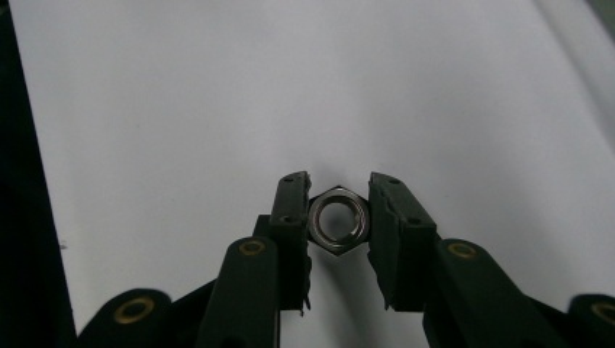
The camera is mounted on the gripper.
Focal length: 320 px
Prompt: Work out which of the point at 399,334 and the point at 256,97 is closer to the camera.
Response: the point at 399,334

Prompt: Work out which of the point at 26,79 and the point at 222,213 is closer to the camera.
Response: the point at 222,213

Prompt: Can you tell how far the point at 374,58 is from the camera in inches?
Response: ~5.2 inches

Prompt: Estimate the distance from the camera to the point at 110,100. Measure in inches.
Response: ~5.5 inches

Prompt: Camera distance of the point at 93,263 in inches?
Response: ~4.9 inches

